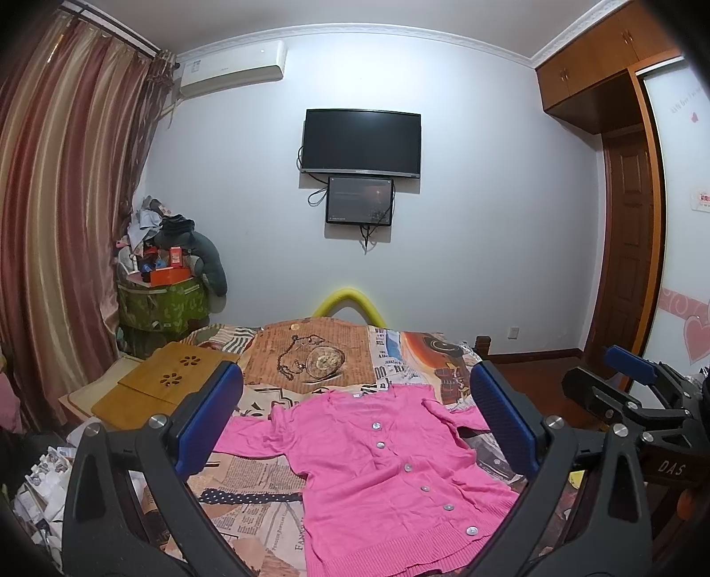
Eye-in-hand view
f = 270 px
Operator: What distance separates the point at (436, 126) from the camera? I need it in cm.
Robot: 153.3 cm from the camera.
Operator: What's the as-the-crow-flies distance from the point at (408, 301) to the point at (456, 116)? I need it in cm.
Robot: Approximately 133.3 cm.
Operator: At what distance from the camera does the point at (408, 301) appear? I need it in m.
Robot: The depth is 1.777 m.
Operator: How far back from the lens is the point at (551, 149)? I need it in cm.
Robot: It's roughly 153.2 cm from the lens.
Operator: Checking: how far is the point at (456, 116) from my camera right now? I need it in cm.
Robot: 151.2 cm from the camera.
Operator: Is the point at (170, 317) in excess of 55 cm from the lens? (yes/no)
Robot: Yes
